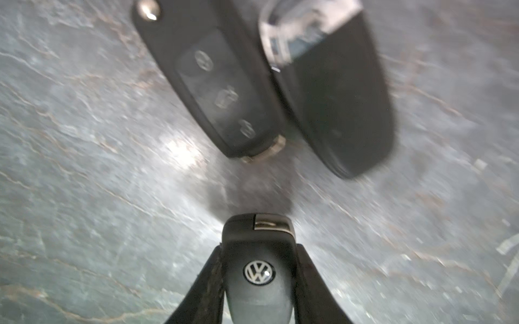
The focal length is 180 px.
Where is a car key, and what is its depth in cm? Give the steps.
Position in the image: (206, 54)
Endpoints: (177, 93), (257, 47)
Apparent size = sqrt((257 - 177)**2 + (93 - 47)**2) = 92 px
Real size ~ 3.3 cm
Depth = focal length * real size / apparent size = 180 * 3.3 / 92 = 6.5 cm
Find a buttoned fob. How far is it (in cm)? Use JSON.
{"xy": [314, 34], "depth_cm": 6.4}
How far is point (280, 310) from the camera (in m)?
0.085
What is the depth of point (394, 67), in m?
0.083
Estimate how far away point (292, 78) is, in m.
0.069
